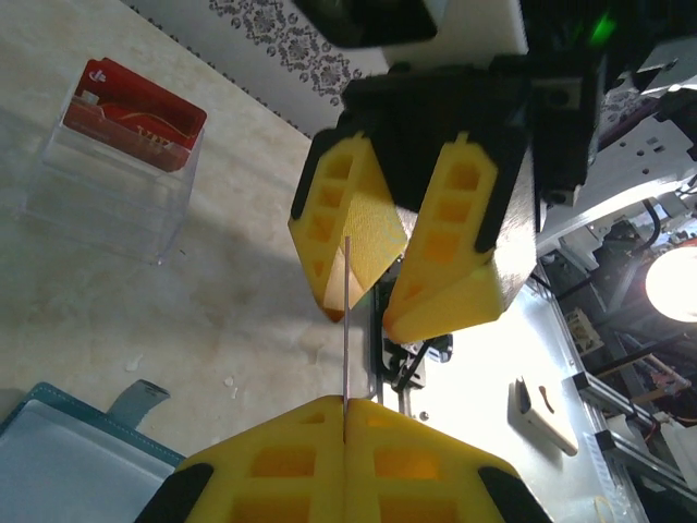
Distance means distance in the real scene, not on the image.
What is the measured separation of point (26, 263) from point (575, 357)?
2.918 feet

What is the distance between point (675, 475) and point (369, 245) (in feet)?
3.040

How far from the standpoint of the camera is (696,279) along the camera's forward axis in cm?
73.4

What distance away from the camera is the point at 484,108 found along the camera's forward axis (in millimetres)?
133

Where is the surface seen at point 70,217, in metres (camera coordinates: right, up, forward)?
(-0.207, 0.036, 0.324)

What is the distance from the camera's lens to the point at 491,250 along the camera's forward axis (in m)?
0.117

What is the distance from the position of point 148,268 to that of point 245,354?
105mm

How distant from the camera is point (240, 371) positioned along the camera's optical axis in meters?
0.348

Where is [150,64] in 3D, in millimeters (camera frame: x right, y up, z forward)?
(-223, 234, 496)

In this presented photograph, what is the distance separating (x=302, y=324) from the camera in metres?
0.423

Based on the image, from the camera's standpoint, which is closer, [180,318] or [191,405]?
[191,405]

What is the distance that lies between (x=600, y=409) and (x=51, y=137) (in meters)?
0.925

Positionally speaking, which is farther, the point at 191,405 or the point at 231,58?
the point at 231,58

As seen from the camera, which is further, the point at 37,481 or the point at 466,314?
the point at 37,481

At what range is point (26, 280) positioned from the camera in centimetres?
27.9

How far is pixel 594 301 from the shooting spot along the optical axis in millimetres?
2619

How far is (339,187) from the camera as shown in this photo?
5.98 inches
